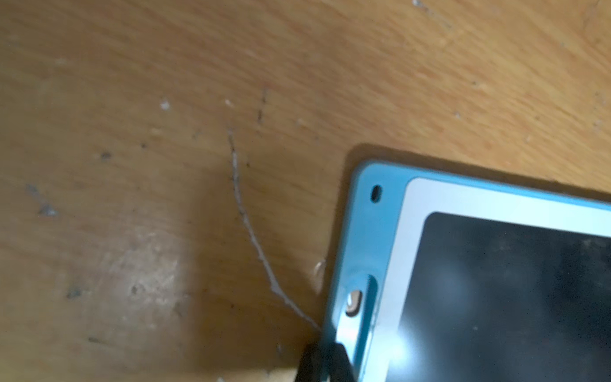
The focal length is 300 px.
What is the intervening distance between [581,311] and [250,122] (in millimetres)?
141

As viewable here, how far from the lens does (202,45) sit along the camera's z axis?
0.075 metres

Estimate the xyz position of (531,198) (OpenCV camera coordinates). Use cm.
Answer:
(7.6, 0.2, 9.7)

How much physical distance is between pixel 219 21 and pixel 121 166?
42 mm

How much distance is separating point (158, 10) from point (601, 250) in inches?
6.40

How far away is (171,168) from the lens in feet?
0.261

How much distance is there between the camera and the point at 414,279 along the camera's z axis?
95mm

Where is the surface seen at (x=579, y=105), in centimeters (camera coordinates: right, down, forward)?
(9.3, -2.7, 9.7)

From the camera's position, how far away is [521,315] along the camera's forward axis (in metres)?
0.107

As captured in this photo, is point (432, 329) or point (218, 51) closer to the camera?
point (218, 51)

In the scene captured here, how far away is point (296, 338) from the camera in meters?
0.097

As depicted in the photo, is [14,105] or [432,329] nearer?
[14,105]

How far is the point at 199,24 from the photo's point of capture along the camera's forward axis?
0.073m

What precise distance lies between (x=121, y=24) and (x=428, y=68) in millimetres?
80

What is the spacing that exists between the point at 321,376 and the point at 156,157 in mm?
69

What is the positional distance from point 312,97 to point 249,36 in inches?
0.84

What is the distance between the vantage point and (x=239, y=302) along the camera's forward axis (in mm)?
91

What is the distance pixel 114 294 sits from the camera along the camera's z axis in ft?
0.276

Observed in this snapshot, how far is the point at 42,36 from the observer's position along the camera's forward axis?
0.069 metres

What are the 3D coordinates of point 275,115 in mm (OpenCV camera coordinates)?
(-8, -19, 81)

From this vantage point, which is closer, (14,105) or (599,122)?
(14,105)
